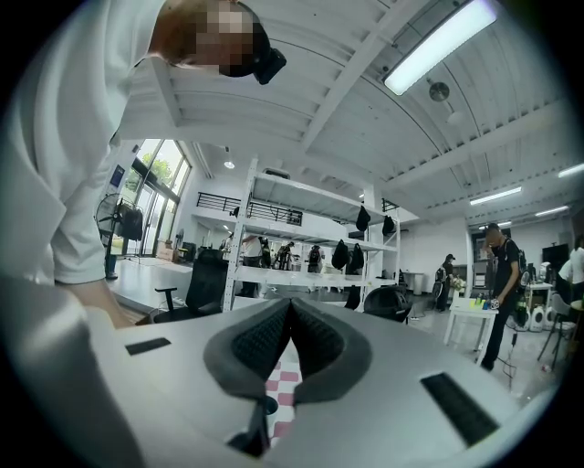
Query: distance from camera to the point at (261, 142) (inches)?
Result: approximately 66.1 in
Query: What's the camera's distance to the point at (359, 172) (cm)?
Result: approximately 214.0 cm
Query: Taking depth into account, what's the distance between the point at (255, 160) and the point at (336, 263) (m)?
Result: approximately 1.171 m
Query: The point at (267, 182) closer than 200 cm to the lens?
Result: yes
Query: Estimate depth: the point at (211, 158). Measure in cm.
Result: approximately 544.1 cm
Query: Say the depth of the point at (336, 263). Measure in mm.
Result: approximately 1207 mm
